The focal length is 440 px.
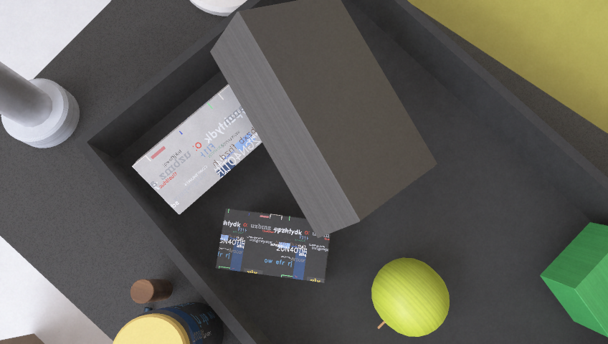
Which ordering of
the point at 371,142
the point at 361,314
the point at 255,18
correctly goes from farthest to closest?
the point at 361,314
the point at 371,142
the point at 255,18

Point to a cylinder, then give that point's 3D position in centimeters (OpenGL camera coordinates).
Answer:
[150,290], at (-16.2, -12.5, -46.8)

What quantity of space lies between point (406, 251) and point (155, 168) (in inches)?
12.00

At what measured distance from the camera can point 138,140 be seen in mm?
573

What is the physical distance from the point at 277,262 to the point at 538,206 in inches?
12.89

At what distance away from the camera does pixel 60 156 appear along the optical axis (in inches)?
22.59

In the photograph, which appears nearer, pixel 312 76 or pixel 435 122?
pixel 312 76

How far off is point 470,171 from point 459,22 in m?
0.301

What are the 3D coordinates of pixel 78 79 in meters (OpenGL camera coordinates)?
(-0.304, 0.124, -0.598)

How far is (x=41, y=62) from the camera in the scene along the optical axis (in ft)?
4.278

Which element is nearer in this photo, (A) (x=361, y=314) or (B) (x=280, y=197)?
(A) (x=361, y=314)

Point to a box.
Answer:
[322,109]

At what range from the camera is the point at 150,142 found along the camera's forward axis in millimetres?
572

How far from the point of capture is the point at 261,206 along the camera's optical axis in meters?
0.550

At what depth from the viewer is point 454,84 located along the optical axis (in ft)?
1.832

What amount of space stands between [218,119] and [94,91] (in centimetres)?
22.2

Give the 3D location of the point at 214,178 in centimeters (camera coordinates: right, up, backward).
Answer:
(-10.0, -0.8, -49.2)

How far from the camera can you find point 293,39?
1.341 ft

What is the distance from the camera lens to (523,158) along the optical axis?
55.5 cm
